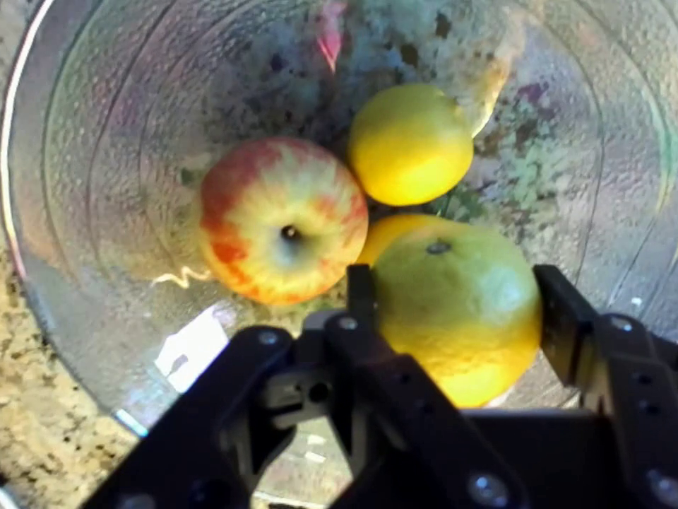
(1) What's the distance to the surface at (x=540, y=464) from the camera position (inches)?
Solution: 3.3 in
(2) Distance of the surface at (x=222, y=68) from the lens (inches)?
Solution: 10.7 in
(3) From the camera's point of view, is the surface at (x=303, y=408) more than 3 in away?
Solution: yep
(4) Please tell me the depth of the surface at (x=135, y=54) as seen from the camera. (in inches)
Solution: 8.6 in
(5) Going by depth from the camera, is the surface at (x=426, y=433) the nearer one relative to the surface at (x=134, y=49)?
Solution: yep
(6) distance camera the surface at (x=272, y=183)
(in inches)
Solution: 8.7 in
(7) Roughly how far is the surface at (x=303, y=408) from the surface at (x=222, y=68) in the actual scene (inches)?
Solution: 8.2 in
